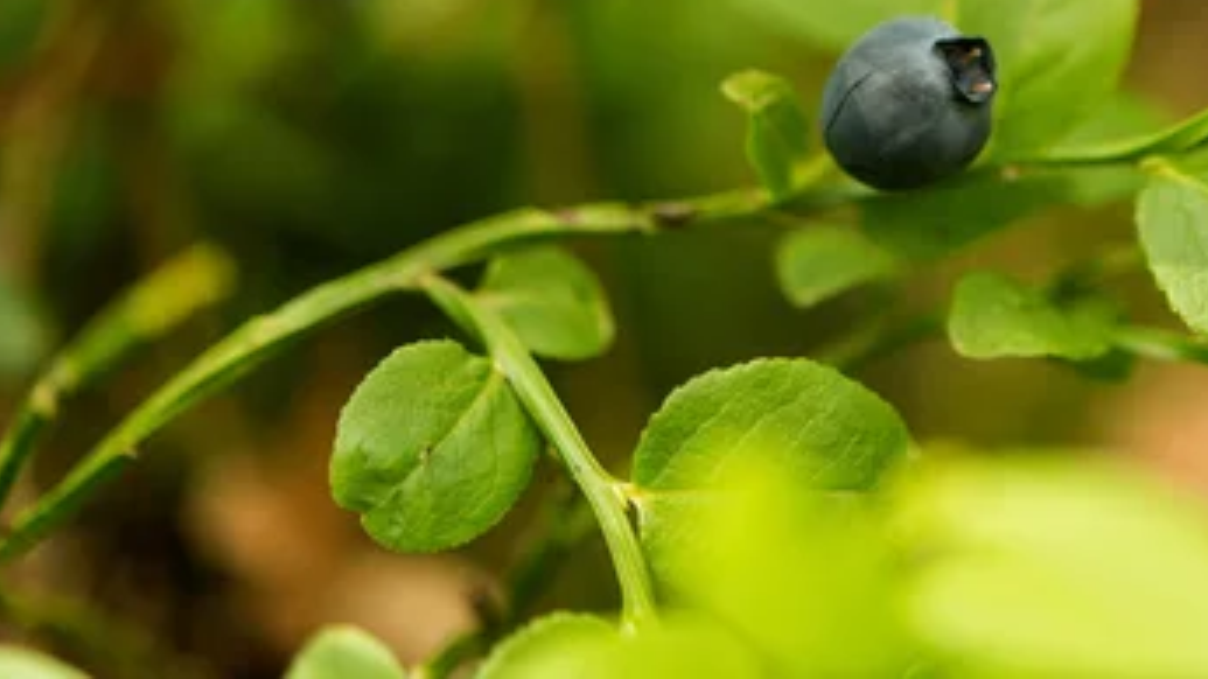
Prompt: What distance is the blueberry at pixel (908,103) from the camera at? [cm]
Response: Approx. 12.6cm

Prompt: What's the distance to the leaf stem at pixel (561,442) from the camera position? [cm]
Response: Approx. 12.2cm

